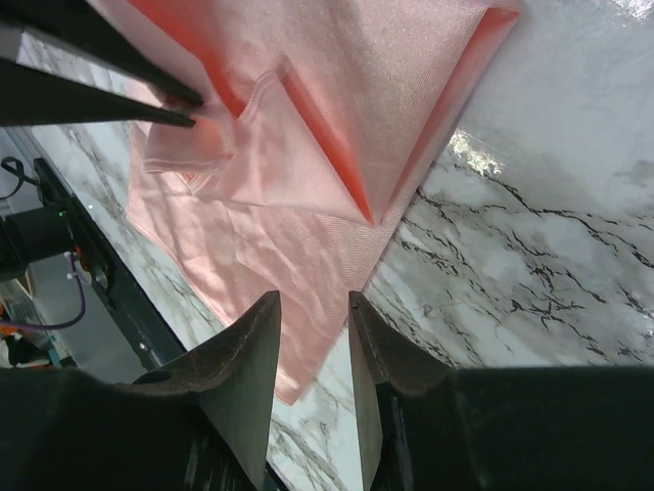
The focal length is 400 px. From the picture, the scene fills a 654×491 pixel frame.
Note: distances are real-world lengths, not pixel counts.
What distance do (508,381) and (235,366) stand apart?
60mm

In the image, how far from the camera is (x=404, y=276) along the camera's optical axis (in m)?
0.20

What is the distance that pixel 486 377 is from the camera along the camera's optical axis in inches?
1.32

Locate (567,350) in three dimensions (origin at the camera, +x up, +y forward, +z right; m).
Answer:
(-0.041, 0.157, 0.094)

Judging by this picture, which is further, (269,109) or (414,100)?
(269,109)

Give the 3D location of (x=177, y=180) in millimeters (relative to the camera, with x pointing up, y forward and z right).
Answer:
(51, 306, -117)

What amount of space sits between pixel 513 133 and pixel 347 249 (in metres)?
0.10

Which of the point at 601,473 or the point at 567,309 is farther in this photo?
the point at 567,309

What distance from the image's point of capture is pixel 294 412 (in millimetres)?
314

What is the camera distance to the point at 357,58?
0.17 m

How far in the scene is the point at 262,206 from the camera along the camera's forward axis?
250 millimetres

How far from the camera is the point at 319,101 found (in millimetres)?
194

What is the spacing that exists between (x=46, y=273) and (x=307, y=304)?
2.318 feet

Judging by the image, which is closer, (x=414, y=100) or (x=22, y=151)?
(x=414, y=100)

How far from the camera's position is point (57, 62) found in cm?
38.8

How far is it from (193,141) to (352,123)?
0.286 ft

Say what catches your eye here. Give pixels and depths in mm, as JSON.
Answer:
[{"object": "marble table", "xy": [573, 206], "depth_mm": 138}]

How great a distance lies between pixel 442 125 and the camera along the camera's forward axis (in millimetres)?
159
